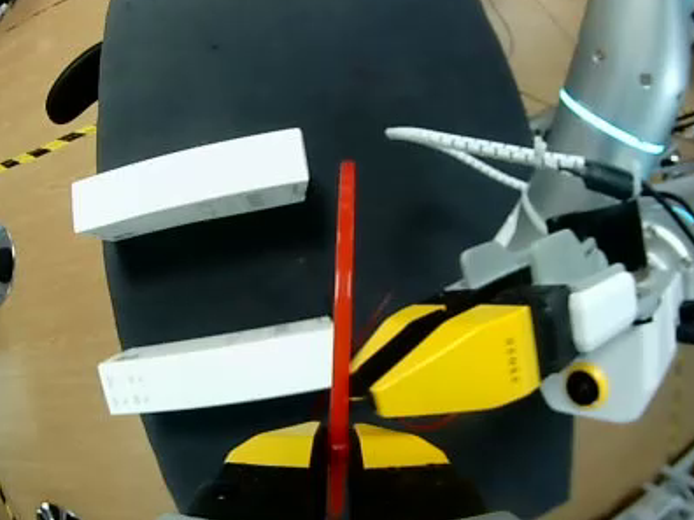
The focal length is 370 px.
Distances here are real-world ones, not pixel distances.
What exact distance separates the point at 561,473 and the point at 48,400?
1.75 m

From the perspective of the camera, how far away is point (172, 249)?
1.515 feet

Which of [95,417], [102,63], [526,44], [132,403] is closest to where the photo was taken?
[132,403]

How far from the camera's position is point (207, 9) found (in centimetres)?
48.1

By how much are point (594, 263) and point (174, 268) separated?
1.543 feet

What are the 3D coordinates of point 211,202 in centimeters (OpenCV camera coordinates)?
(-14.7, -6.3, 38.0)

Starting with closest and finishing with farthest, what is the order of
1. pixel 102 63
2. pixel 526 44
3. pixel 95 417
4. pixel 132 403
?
1. pixel 132 403
2. pixel 102 63
3. pixel 95 417
4. pixel 526 44

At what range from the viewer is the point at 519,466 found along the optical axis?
0.52m

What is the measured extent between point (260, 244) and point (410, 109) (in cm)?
29.6

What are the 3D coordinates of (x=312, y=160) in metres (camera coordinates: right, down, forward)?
(-0.047, -0.137, 0.495)

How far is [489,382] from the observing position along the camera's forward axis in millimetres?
99

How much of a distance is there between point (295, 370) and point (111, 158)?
40.2 cm

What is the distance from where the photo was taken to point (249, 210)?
0.47 metres

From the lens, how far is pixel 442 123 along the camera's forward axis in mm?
527

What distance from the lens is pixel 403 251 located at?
508 millimetres

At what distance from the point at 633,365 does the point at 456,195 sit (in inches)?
16.58

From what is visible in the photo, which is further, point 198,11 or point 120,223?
point 198,11

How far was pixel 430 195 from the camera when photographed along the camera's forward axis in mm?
518

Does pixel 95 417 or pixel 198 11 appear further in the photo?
pixel 95 417

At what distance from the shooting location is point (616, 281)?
10.6 centimetres

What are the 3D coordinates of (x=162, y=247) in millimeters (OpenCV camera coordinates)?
(-250, -17, 459)

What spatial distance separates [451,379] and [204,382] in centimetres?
32.6

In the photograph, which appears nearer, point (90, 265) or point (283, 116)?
point (283, 116)
